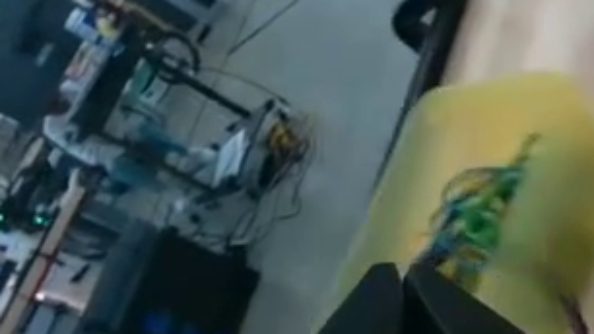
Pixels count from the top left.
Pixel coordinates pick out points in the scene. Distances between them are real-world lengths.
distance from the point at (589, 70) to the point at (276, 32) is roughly 14.3ft
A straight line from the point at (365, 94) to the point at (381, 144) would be 1.4ft long.
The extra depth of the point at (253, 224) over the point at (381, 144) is 2.5ft.
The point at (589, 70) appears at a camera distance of 1.2ft.
